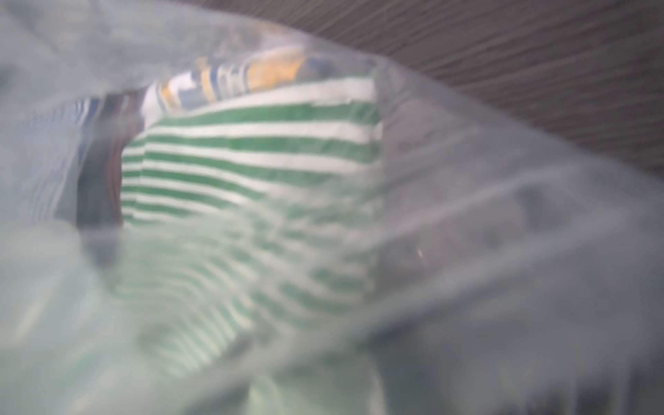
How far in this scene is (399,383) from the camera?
0.273 feet

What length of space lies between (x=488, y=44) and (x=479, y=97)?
0.014m

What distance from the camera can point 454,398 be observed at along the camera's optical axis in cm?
8.5

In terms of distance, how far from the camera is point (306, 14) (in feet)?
0.313

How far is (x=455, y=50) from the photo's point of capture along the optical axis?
77 millimetres

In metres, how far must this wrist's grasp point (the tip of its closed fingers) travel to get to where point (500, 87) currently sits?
0.104

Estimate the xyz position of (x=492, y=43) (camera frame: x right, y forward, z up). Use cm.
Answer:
(5.2, 7.2, 4.8)

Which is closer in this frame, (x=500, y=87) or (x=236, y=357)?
(x=500, y=87)

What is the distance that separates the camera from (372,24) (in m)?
0.089

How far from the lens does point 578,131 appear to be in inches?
2.50

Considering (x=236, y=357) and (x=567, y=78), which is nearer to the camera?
(x=567, y=78)

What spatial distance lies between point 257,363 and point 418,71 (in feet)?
0.370

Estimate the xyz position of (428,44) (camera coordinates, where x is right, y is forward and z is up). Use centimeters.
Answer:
(3.6, 8.1, 5.3)

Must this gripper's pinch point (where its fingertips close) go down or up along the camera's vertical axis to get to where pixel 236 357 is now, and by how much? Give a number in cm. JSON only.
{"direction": "down", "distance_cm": 2.5}

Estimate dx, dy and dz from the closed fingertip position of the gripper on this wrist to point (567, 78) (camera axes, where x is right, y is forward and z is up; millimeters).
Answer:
(66, -31, 84)

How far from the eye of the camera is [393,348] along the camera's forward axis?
3.62 inches

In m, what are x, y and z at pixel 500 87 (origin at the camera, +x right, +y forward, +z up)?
(0.055, 0.072, 0.035)

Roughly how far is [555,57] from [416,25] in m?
0.042

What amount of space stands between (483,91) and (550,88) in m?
0.016

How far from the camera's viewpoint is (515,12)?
0.226ft

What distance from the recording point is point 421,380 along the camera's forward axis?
68 millimetres

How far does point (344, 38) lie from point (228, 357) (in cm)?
15.7
